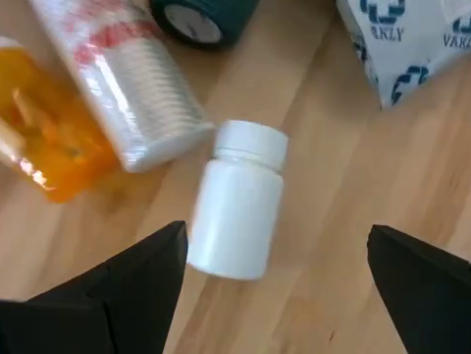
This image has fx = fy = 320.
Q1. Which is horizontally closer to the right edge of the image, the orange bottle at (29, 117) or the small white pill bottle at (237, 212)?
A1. the small white pill bottle

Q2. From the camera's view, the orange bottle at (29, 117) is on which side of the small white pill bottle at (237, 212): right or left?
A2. left

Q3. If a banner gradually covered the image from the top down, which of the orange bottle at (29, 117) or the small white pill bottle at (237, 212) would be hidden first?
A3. the orange bottle

